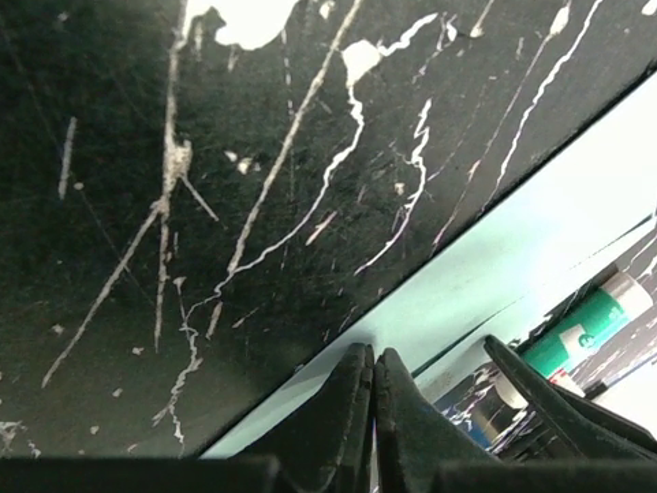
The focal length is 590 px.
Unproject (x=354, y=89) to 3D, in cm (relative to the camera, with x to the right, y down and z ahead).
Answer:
(0.4, -2.1, 8.1)

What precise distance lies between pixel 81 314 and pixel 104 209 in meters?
0.019

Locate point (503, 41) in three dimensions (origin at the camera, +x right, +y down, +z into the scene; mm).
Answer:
(27, -32, 91)

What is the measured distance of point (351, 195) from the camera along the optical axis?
3.88 inches

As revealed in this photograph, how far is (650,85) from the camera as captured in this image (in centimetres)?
12.9

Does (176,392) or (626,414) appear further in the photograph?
(626,414)

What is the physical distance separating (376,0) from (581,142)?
0.077 meters

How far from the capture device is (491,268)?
0.156 meters

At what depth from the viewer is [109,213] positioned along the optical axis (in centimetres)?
7.4

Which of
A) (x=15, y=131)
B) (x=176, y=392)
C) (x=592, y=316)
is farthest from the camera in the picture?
(x=592, y=316)

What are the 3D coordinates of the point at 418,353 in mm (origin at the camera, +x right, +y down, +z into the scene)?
(27, 32, 175)

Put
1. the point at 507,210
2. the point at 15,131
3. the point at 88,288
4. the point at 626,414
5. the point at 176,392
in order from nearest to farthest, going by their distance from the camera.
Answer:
1. the point at 15,131
2. the point at 88,288
3. the point at 176,392
4. the point at 507,210
5. the point at 626,414

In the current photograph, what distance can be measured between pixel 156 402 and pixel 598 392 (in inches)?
24.98

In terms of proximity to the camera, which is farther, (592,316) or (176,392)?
(592,316)

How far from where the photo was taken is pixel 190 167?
7.5 centimetres

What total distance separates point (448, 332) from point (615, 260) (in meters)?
0.102

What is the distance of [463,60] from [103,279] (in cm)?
6.0

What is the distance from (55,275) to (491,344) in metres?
0.156

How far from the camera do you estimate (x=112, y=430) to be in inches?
4.38

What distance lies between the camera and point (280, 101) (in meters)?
0.076

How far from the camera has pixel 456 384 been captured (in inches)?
9.23

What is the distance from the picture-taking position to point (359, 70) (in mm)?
79

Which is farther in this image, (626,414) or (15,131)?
(626,414)
